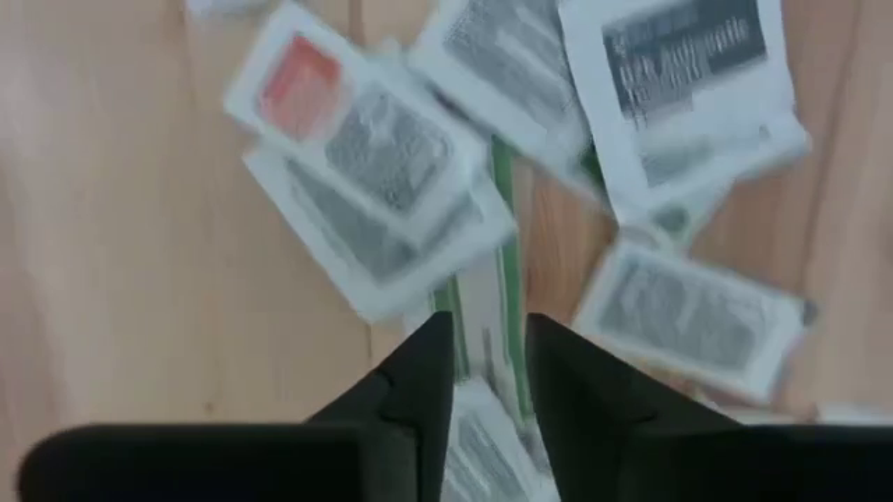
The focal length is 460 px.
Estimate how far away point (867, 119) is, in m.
0.116
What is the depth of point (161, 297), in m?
0.126
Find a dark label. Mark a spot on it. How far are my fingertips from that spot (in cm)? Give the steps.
Where the fingertips would meet: pixel (491, 329), depth ≈ 10.9 cm
Dark label: pixel (684, 43), depth ≈ 10.9 cm
Ahead = object depth − fingertip depth = 10.9 − 10.9 = 0.0 cm
Right of the fingertips ≈ 4.7 cm
Down from the fingertips ≈ -6.9 cm
Distance = √(ahead² + right² + down²) = √(0.0² + 4.7² + (-6.9)²) = 8.3 cm
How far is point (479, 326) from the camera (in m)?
0.128
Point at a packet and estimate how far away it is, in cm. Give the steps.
Pixel: (377, 141)
Edge pixels: (252, 52), (458, 200)
Size in pixels = √((458 − 252)² + (200 − 52)²) = 254 px
Actual size ≈ 6.3 cm
Distance from the camera = focal length × actual size ÷ size in pixels = 460 × 6.3 ÷ 254 = 11.4 cm
